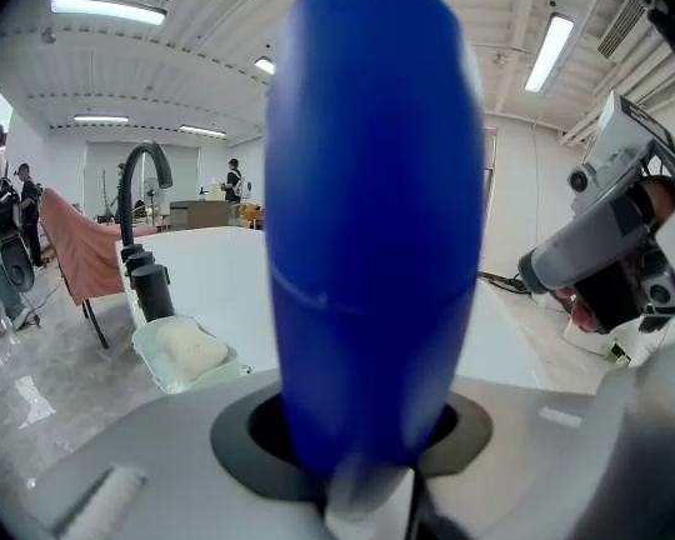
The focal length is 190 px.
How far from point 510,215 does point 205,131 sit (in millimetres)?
7039

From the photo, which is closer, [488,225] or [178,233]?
[178,233]

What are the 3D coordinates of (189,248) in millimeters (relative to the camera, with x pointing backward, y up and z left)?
(-971, 130, 881)

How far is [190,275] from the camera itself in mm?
985

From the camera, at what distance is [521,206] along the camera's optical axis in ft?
7.356

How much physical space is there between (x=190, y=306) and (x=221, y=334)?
33.1cm

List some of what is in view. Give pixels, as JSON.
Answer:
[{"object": "bottle", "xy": [375, 204]}]

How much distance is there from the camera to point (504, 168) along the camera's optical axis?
2288 mm

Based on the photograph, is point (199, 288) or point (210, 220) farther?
point (210, 220)

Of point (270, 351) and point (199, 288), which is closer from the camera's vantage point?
point (270, 351)

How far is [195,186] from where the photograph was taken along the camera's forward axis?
497.0 cm

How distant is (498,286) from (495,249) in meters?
0.767

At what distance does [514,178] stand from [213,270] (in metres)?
4.225

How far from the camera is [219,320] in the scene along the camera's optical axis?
38.78 inches

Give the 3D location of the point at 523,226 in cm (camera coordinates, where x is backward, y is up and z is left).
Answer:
(-228.5, 74.5, -309.8)

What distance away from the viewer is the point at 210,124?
381.4cm

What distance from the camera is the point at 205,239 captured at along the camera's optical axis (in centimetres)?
105.5

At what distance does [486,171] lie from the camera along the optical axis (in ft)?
8.315
